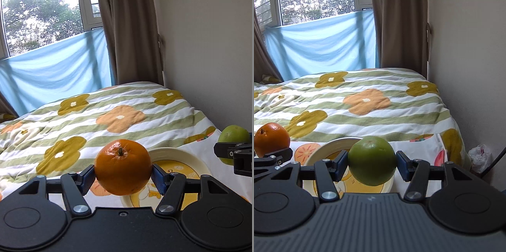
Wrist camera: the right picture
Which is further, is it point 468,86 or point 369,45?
point 369,45

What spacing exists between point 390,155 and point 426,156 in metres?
0.245

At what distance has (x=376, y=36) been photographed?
122.1 cm

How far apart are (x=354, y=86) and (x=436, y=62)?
73.3 centimetres

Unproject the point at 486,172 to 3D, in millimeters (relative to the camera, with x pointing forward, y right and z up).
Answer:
(436, 428, -187)

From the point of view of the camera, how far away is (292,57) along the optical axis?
50.87 inches

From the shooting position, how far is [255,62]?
43.97 inches

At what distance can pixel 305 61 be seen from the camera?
1.351 metres

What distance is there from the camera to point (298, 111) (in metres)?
0.832

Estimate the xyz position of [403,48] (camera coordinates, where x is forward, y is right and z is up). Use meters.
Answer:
(1.253, 0.241, 0.745)

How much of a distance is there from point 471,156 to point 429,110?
34.6cm

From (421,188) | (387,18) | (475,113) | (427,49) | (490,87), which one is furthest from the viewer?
(427,49)

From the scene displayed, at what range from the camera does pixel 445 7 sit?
2.304 ft

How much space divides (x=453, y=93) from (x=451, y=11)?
603 millimetres

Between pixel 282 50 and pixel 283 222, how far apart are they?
5.983 ft

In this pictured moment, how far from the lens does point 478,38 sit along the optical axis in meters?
0.530

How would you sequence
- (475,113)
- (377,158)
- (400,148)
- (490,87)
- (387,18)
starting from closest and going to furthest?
1. (377,158)
2. (400,148)
3. (490,87)
4. (475,113)
5. (387,18)

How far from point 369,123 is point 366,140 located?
23.21 inches

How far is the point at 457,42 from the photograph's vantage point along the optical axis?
0.733 metres

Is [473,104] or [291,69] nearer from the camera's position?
[473,104]

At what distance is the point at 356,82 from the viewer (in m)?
1.049

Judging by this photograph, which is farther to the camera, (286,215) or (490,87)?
(490,87)

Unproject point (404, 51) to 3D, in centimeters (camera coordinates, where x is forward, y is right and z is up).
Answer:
(127.3, 24.6, 72.3)
